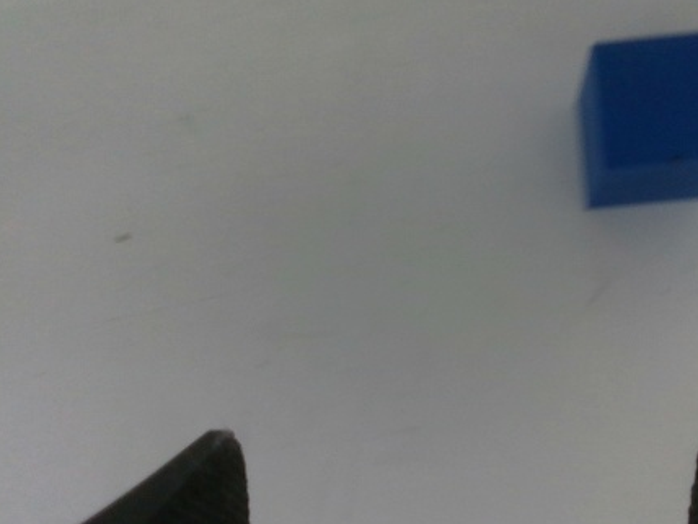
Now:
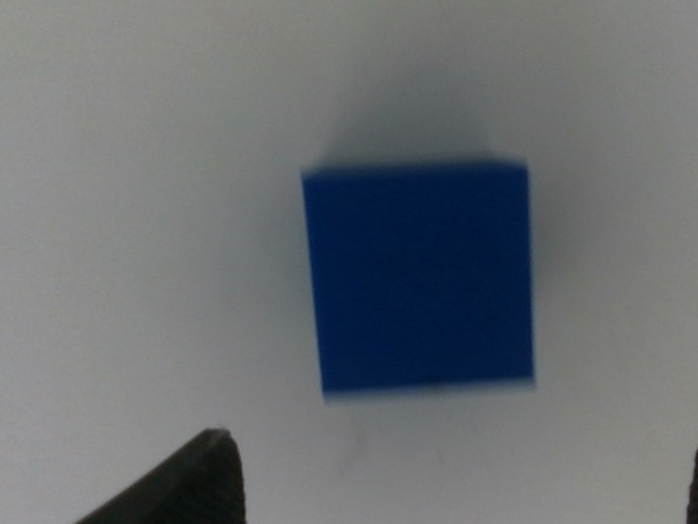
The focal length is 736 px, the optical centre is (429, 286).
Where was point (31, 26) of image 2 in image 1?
[398, 58]
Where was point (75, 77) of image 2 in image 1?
[420, 83]
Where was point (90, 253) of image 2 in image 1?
[420, 184]
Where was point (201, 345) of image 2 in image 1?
[487, 241]
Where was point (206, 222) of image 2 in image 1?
[493, 163]
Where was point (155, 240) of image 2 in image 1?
[461, 175]
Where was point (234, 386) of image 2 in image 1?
[508, 269]
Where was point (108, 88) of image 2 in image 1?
[438, 89]
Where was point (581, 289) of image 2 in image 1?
out of view
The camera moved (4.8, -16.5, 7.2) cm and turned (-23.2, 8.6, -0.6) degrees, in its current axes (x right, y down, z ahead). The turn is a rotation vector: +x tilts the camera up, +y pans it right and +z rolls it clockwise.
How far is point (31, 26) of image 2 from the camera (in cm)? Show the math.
Same point in image 1: (398, 58)
Lens distortion: small
Corrected for the turn = (398, 58) rotated by (23.2, -8.6, 0.6) degrees = (266, -352)
Parallax in y = -352 − 26 = -378 px
Pixels from centre = -352 − 286 = -638 px
Depth = (focal length × move down − pixels from centre × move ahead) / parallax = (736 × (-16.5) − (-638) × 7.2) / (-378) = (-12144 − (-4593.6)) / (-378) = -7550.4 / (-378) = 20.0 cm
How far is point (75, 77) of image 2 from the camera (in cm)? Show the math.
Same point in image 1: (420, 83)
Lens distortion: small
Corrected for the turn = (420, 83) rotated by (23.2, -8.6, 0.6) degrees = (296, -310)
Parallax in y = -310 − 77 = -387 px
Pixels from centre = -310 − 286 = -596 px
Depth = (focal length × move down − pixels from centre × move ahead) / parallax = (736 × (-16.5) − (-596) × 7.2) / (-387) = (-12144 − (-4291.2)) / (-387) = -7852.8 / (-387) = 20.3 cm
